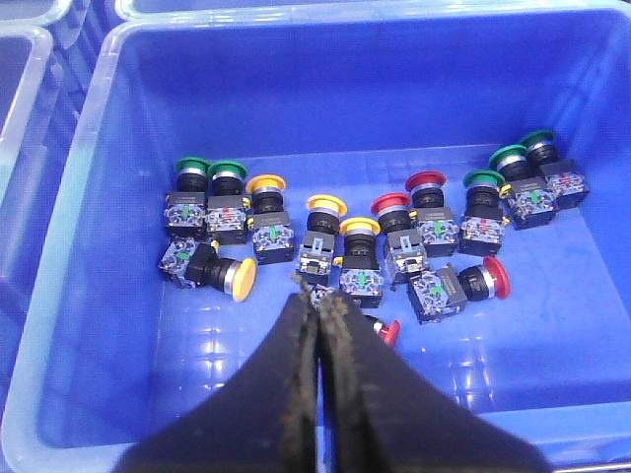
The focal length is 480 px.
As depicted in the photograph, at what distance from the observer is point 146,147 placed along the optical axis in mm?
409

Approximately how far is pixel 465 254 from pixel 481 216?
0.124 feet

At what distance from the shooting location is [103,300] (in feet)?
0.998

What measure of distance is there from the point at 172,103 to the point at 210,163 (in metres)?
0.082

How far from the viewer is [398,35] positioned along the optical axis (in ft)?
1.298

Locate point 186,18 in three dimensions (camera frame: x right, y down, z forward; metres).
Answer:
(-0.102, -0.154, 0.382)

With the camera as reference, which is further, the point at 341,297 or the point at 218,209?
the point at 218,209

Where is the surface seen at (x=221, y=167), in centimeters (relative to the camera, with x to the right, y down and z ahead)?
(-9.0, -4.5, 45.9)

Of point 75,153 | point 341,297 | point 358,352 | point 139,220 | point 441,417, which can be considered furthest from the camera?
point 139,220

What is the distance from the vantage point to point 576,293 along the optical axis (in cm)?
42.3

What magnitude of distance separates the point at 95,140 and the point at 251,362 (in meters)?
0.275

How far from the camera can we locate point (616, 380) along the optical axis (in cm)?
38.1

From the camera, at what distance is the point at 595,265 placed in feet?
1.435

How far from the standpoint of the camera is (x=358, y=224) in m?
0.432

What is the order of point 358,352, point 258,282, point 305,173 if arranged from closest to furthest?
point 358,352
point 258,282
point 305,173

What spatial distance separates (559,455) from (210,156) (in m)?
0.385

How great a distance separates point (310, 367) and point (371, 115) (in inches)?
15.71

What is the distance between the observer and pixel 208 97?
1.423 feet

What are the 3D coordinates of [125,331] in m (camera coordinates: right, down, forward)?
(-0.132, 0.081, 0.336)

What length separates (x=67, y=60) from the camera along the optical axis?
16.02 inches

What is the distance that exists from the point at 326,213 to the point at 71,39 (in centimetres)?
26.5

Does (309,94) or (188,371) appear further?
(309,94)

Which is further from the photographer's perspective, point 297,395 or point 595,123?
point 595,123
